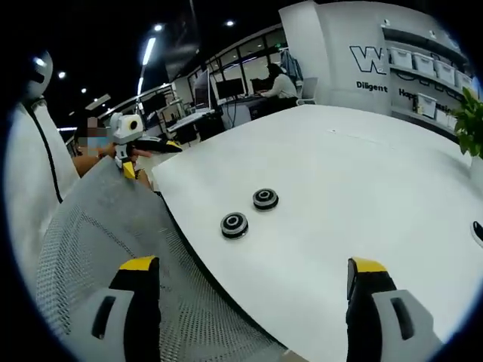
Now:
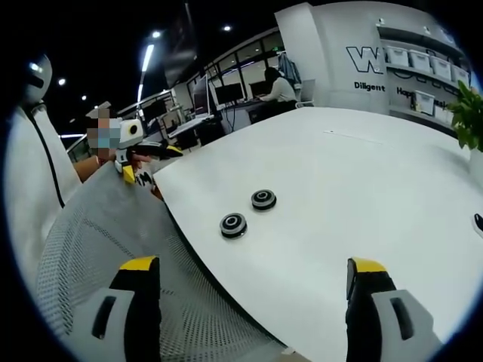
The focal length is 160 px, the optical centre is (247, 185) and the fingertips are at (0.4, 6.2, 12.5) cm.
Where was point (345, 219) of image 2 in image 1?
[348, 221]
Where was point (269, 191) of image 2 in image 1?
[271, 191]
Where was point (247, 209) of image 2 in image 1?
[248, 208]
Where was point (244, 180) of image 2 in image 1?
[245, 177]
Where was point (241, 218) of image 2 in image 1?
[243, 217]
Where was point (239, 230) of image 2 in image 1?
[240, 230]
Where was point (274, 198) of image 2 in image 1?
[276, 198]
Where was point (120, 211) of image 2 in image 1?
[119, 208]
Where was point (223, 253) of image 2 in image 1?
[223, 253]
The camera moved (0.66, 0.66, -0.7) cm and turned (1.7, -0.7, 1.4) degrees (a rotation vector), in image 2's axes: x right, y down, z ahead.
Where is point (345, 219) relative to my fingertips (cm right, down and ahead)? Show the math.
Match in image 1: (348, 221)
Lens distortion: too large to triangulate
Depth ≈ 21.2 cm
Right of the camera ≈ 15.1 cm
Down from the camera ≈ 5.3 cm
From the fingertips = (right, down, depth) - fingertips = (15.1, 5.3, 21.2) - (0.4, 6.2, 12.5) = (14.7, -0.9, 8.7) cm
Would closing now pinch that exact spot? no
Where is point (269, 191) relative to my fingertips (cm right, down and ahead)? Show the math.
Match in image 1: (271, 191)
Lens distortion: small
Without the rotation = (271, 191) rotated by (-1.7, 0.7, -1.4) degrees = (273, 195)
Parallax in x = 273 - 269 = 4 px, too small to triangulate
Depth ≈ 28.9 cm
Right of the camera ≈ 3.8 cm
Down from the camera ≈ 1.2 cm
From the fingertips = (right, down, depth) - fingertips = (3.8, 1.2, 28.9) - (0.4, 6.2, 12.5) = (3.4, -5.0, 16.4) cm
Would closing now pinch that exact spot? no
